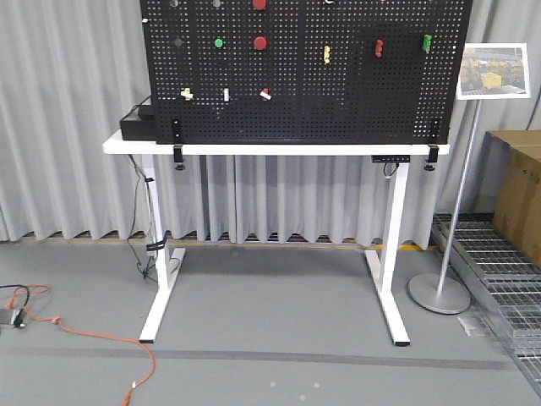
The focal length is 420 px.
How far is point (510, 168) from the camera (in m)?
1.99
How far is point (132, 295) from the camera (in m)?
2.02
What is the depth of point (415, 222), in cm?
235.6
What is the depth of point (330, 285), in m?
2.07
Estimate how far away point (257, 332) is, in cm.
179.9
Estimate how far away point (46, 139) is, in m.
2.26
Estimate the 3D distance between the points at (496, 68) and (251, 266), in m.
1.45
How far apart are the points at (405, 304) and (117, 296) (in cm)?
138.6
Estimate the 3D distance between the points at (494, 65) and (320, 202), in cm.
106.9
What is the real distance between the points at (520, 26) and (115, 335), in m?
2.32
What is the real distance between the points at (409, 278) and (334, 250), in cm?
43.2
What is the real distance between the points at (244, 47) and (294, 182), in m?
1.07
